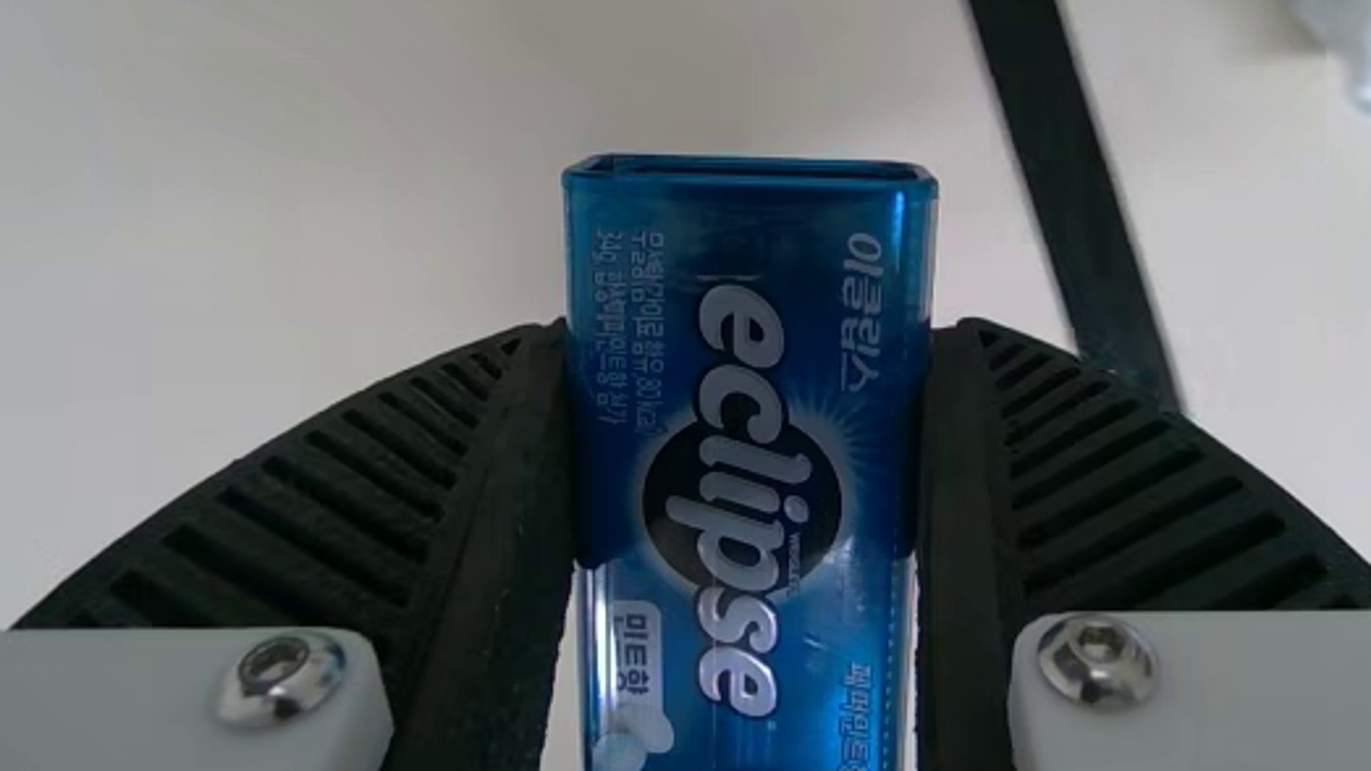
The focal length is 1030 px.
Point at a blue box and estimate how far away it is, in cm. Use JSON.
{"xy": [745, 578], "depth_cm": 10.9}
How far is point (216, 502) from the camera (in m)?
0.08
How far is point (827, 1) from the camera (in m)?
0.21
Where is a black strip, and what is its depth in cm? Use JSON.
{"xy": [1023, 27], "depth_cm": 20.8}
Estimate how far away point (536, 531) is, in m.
0.09
